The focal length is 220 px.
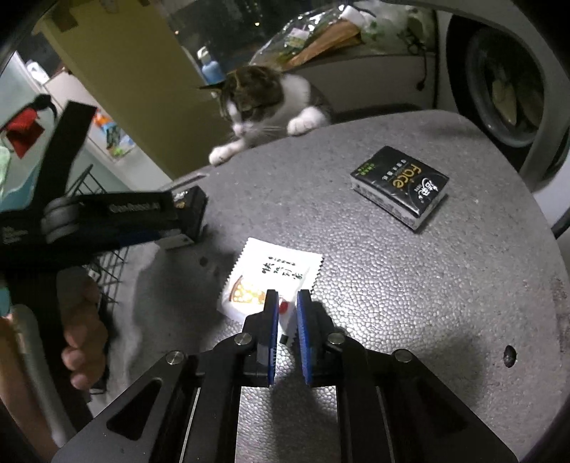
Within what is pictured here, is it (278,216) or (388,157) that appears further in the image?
(278,216)

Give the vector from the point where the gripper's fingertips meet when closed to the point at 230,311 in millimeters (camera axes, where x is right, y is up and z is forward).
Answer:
(-40, -17, 20)

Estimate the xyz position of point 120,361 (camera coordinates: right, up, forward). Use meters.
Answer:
(-0.182, -0.138, 0.163)

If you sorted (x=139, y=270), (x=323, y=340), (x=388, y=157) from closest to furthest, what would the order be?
(x=323, y=340), (x=388, y=157), (x=139, y=270)

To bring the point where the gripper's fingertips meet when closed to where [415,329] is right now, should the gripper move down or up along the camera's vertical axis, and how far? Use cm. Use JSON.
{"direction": "down", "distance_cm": 1.9}

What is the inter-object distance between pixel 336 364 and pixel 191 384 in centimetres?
5.1

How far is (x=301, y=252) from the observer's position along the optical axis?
153 mm

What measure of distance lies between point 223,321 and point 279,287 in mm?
50

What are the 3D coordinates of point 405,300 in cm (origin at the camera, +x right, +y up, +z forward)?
(7.4, -3.9, 11.7)

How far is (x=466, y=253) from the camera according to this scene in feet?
0.369

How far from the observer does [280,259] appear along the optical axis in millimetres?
156

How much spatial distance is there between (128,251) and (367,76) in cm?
75.5

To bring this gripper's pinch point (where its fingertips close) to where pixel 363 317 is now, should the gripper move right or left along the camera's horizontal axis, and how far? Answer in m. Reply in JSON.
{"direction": "right", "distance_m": 0.047}

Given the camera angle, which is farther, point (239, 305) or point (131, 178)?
point (131, 178)

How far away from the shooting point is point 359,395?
4.5 cm

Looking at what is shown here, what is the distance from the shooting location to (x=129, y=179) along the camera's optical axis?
2.671ft

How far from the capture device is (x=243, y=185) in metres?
0.208

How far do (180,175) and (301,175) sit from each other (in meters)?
0.314

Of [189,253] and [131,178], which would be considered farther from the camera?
[131,178]

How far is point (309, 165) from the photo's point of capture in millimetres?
192

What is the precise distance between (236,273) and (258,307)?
0.110 feet

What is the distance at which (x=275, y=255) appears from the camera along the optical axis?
0.520 feet

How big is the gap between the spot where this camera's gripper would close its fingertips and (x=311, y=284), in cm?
2.0

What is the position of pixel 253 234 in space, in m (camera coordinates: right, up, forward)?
(-0.025, 0.002, 0.176)

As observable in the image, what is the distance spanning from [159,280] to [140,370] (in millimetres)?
98

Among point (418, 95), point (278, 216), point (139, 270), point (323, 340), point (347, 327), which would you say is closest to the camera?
point (323, 340)

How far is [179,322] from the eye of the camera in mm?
162
